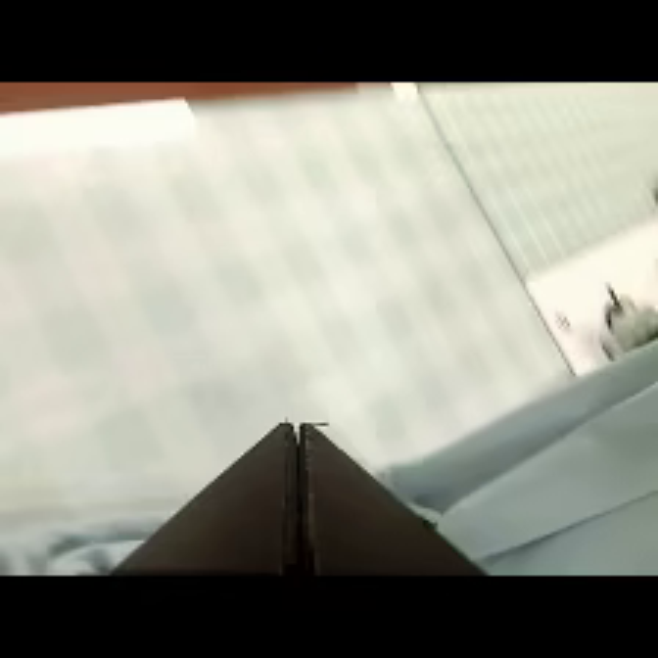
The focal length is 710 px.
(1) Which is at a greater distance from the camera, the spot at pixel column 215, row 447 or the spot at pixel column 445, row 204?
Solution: the spot at pixel column 445, row 204
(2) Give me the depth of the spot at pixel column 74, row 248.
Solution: 496 mm
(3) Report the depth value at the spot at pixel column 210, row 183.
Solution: 590 mm
